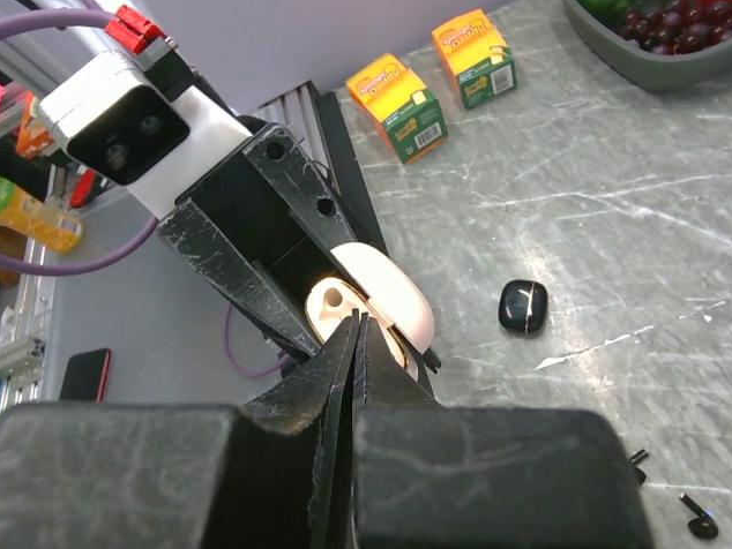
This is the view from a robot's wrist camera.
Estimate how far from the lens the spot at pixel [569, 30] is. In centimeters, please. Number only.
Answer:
58.8
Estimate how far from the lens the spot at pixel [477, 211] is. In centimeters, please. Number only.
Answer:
52.3
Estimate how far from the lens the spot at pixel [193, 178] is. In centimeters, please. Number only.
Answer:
21.1
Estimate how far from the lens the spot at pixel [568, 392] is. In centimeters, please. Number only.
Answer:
40.7
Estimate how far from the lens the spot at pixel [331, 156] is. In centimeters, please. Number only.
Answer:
65.7
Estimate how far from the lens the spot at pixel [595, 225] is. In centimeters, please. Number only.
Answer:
46.4
